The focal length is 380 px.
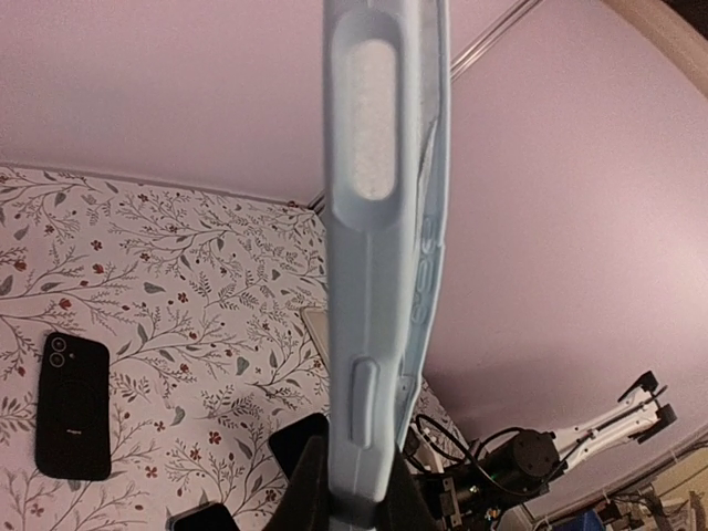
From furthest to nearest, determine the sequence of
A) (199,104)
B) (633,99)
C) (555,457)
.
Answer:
(633,99)
(199,104)
(555,457)

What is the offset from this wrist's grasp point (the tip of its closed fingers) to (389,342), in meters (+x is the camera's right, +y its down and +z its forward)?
(0.005, -0.041, -0.043)

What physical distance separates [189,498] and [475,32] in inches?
39.53

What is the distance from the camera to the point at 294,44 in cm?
54.5

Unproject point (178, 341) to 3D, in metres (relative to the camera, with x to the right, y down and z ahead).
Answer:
(-0.219, 0.103, 0.441)

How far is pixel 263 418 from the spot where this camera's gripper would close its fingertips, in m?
0.411

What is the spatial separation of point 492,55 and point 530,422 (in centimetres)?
86.4

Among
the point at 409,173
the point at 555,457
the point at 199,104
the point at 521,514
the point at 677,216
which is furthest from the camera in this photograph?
the point at 521,514

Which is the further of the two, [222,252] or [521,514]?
[521,514]

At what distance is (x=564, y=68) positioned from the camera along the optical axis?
690mm

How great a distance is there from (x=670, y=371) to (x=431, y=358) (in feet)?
1.850

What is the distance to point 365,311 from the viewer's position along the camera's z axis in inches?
1.93

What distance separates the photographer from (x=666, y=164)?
1.917 feet

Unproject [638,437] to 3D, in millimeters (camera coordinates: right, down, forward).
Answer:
(438, 269, 414)

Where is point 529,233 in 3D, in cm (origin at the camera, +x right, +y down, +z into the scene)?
(38.5, -5.7, 75.1)

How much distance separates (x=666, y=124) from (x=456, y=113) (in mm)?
499

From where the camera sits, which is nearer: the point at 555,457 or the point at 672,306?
the point at 555,457

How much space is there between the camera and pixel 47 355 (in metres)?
0.287

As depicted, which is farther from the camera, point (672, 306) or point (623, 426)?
point (672, 306)

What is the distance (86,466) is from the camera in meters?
0.254

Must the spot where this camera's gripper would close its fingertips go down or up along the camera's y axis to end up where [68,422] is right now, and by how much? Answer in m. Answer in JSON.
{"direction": "down", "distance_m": 0.101}

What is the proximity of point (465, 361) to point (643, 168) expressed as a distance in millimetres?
589

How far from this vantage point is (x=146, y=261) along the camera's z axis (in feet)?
1.575

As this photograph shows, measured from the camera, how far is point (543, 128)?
726 millimetres

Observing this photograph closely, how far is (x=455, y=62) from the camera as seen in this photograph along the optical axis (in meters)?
0.804

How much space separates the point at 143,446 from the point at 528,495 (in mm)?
423

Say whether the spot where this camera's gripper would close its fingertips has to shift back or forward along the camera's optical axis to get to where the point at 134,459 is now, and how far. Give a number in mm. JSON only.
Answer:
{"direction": "forward", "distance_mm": 207}
